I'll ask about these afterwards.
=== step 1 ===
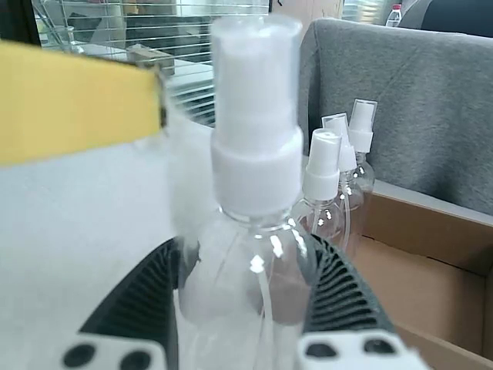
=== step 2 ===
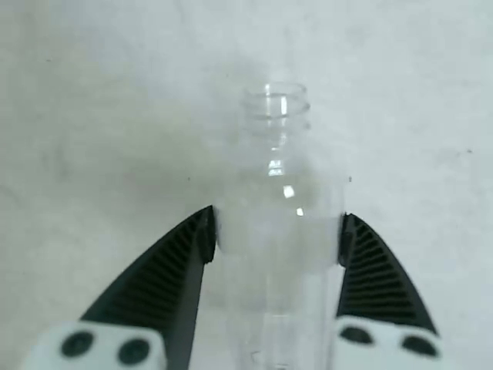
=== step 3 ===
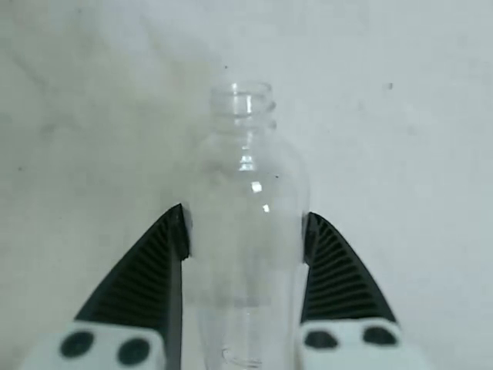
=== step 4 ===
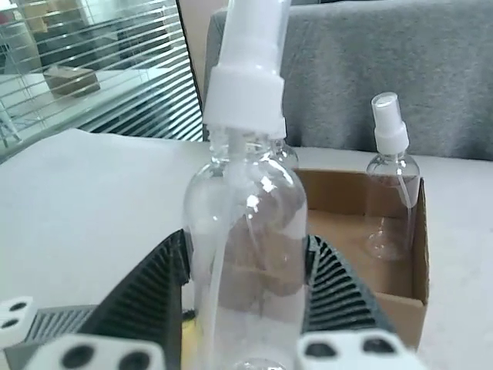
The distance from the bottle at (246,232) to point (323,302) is 32 mm.
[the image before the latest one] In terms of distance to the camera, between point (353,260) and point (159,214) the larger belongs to point (159,214).
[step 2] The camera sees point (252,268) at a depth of 147 mm.
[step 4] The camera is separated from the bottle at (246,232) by 111 mm.
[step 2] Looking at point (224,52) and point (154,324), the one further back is point (224,52).
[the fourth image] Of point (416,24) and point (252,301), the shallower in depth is point (252,301).
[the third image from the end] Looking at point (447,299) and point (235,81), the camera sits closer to point (235,81).
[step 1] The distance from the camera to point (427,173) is 446 mm.
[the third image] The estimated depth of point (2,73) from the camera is 131 mm.
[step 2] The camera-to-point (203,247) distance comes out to 122 mm.
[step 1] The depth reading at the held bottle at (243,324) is 102 mm.
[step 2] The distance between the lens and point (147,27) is 117 mm.
